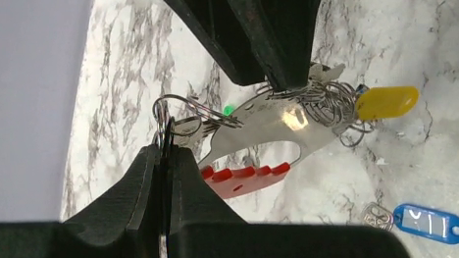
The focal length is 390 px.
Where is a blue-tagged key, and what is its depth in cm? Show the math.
Pixel: (442, 227)
Edges: (426, 238), (434, 209)
Span in the image = √((434 - 426)² + (238 - 209)²) = 30 px
Physical span ≈ 2.3 cm
Depth = focal length × physical span / span in the image = 390 × 2.3 / 30 = 29.9 cm
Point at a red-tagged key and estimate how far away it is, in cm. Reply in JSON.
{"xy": [229, 182], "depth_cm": 20.4}
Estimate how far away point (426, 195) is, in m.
0.29
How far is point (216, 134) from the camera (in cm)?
15.8
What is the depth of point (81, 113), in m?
0.68
